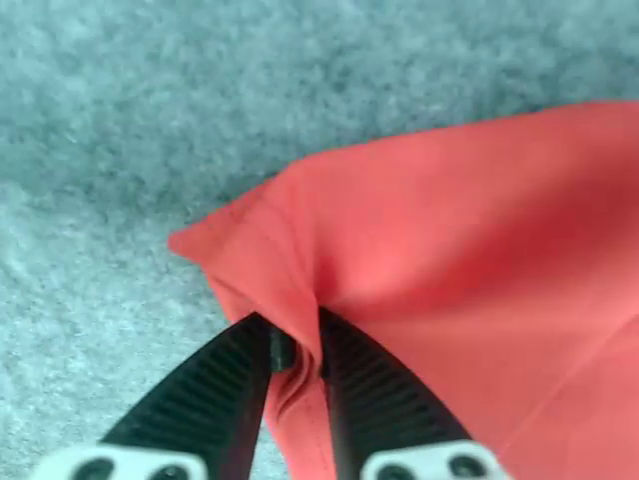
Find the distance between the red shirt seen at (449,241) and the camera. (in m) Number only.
0.099
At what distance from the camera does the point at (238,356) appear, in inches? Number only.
4.1
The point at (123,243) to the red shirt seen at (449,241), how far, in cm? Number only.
7.9
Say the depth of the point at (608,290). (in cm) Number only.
10.1
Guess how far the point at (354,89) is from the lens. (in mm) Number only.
89
